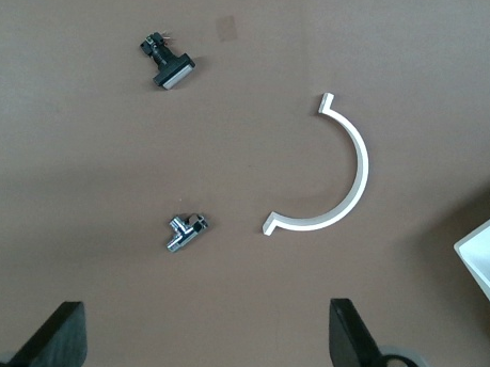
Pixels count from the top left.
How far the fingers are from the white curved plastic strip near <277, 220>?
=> Around 36.6cm to the white curved plastic strip near <277, 220>.
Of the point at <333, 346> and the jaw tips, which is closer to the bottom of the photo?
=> The point at <333, 346> is closer to the bottom edge than the jaw tips.
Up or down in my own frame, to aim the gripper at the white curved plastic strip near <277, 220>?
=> In gripper coordinates, the vertical direction toward the white curved plastic strip near <277, 220> is down.
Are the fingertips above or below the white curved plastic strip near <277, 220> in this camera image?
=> In the camera image, the fingertips are below the white curved plastic strip near <277, 220>.
